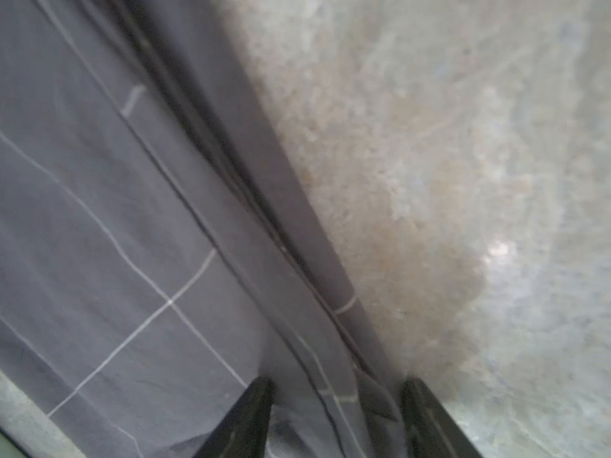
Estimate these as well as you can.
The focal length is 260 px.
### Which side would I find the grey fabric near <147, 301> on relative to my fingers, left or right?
Left.

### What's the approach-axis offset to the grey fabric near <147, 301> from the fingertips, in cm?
1.4 cm.

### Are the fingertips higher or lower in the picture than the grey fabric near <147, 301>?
Lower.

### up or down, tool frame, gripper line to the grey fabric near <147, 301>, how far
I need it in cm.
2.3 cm up.

